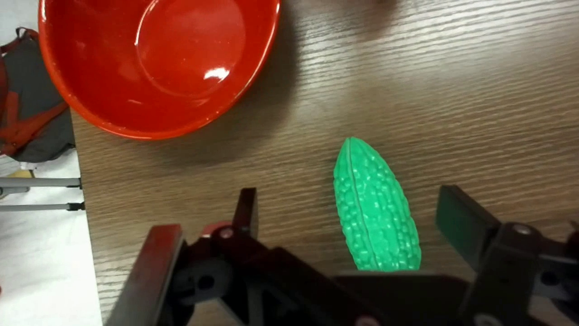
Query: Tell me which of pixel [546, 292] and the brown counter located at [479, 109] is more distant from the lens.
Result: brown counter located at [479, 109]
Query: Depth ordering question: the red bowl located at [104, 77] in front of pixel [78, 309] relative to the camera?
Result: Yes.
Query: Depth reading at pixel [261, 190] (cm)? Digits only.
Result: 24.8
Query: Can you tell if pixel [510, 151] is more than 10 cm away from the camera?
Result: Yes.
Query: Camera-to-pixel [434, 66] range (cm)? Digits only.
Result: 22.5
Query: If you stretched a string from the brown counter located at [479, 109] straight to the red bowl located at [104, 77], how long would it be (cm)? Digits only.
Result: 26.3
